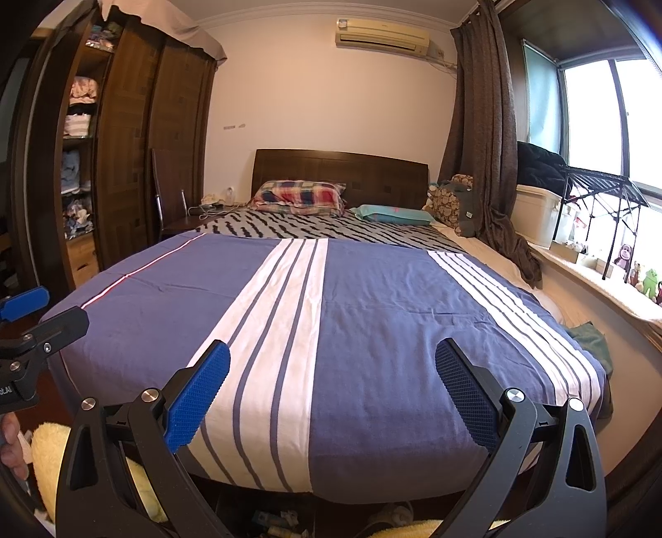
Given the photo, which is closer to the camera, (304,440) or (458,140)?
(304,440)

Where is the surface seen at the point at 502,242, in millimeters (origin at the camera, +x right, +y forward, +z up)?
(948, 1179, 165)

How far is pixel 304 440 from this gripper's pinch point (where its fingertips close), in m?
0.234

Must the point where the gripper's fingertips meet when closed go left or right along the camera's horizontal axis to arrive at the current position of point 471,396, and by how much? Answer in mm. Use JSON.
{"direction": "right", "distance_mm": 50}

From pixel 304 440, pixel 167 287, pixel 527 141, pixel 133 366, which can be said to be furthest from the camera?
pixel 527 141

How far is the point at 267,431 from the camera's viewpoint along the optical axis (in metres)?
0.279

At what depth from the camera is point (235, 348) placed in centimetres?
39.4

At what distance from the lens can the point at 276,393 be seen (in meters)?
0.313

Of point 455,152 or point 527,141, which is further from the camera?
point 455,152

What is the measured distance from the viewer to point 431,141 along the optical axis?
1.874 m

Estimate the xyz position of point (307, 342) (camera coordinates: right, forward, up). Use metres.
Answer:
(-0.041, 0.425, -0.120)

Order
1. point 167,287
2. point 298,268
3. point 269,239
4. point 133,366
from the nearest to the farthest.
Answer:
point 133,366 < point 167,287 < point 298,268 < point 269,239

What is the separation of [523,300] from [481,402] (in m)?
0.844

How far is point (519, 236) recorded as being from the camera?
1.089 m

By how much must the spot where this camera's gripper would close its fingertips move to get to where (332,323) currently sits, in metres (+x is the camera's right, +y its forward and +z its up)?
(0.002, 0.364, -0.063)

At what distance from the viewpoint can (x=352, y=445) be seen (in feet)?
0.898

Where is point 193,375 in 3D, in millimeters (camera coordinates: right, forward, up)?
(-48, 75, -36)

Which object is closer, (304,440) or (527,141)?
(304,440)

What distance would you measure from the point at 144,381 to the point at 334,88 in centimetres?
229.9

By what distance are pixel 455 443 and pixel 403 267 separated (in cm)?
64.4

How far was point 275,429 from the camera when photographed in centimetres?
28.0

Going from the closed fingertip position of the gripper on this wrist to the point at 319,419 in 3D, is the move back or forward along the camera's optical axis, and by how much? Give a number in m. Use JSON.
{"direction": "forward", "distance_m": 0.161}

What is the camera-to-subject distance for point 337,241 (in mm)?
1090

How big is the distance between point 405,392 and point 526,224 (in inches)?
53.10

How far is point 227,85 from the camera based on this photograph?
1753 millimetres

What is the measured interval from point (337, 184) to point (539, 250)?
5.057 ft

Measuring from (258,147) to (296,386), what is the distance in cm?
214.2
